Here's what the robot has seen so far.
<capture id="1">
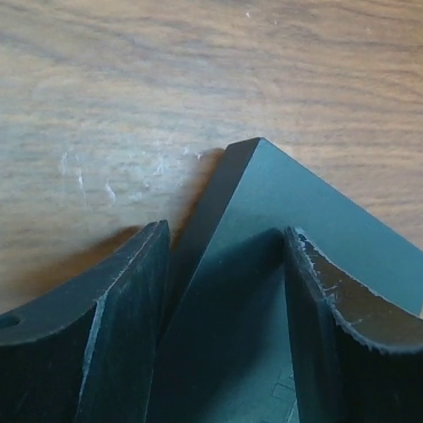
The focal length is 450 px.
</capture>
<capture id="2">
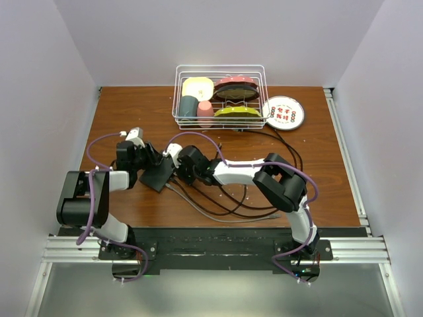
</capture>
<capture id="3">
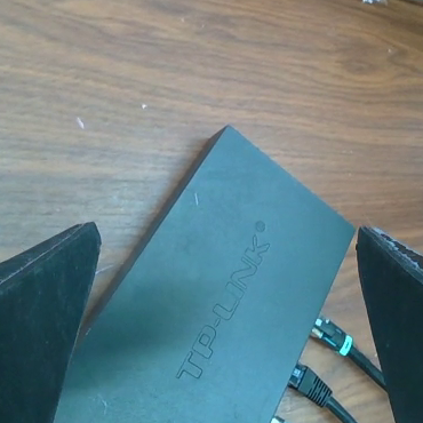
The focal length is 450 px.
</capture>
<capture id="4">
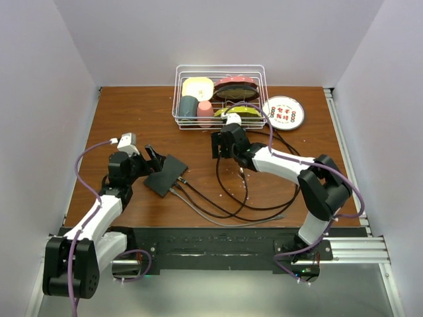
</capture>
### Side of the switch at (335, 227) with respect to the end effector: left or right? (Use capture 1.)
right

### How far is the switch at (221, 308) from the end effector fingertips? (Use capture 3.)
81 millimeters

